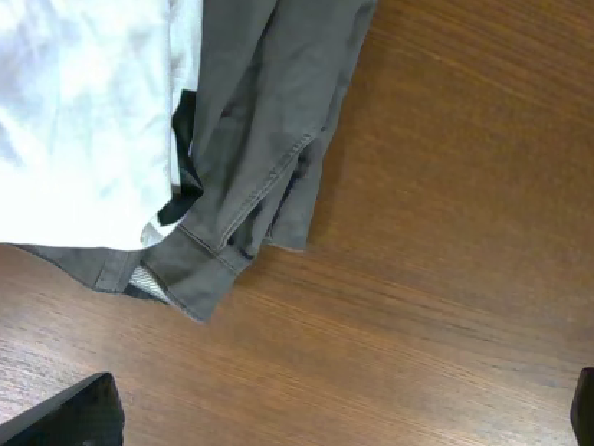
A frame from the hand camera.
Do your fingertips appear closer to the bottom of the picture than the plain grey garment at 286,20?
Yes.
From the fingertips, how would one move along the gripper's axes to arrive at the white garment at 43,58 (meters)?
0.134m to the left, 0.051m up, 0.144m forward.
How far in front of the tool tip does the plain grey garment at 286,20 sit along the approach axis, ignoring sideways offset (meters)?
0.197m.
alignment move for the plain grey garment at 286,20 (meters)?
0.033m to the left, 0.064m up.
